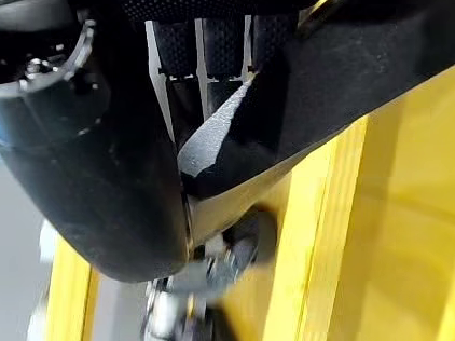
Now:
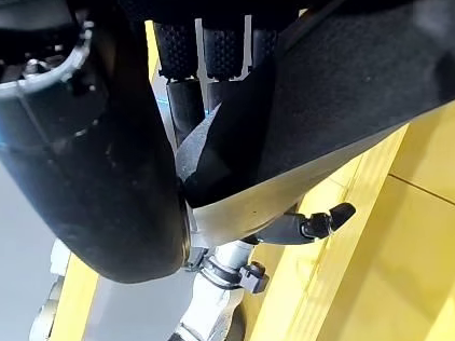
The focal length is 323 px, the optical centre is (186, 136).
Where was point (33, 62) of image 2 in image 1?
on the gripper
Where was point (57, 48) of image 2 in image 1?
on the gripper
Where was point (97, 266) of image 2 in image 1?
on the gripper
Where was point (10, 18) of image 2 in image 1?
on the gripper
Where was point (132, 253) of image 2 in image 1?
on the gripper
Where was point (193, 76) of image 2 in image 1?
on the gripper
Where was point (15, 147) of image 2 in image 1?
on the gripper
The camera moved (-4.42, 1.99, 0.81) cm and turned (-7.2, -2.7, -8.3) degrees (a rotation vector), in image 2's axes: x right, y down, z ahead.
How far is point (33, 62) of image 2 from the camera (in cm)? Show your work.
Same point in image 1: it moves with the camera, so can't triangulate
Depth by eye ≈ 6.0 cm
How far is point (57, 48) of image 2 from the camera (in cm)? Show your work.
Same point in image 1: it moves with the camera, so can't triangulate
Depth by eye ≈ 6.0 cm
